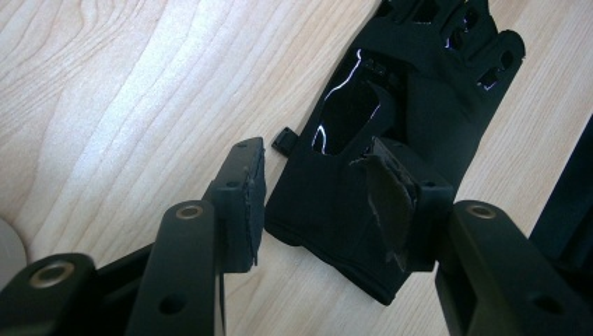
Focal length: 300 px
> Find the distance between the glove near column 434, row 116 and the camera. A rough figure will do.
~6 in
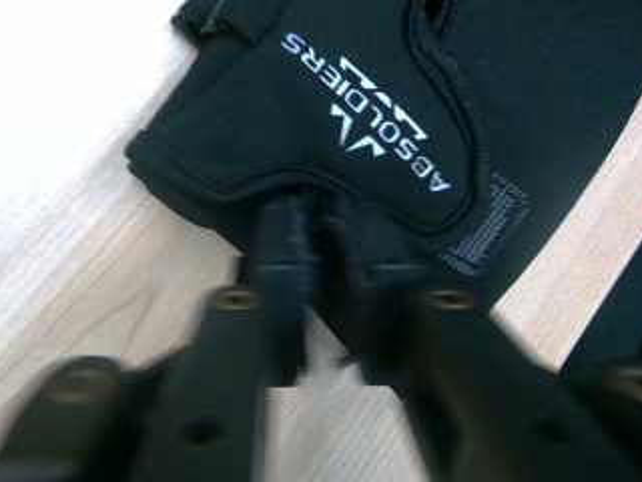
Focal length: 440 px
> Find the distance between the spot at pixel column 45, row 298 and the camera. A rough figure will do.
~4 in
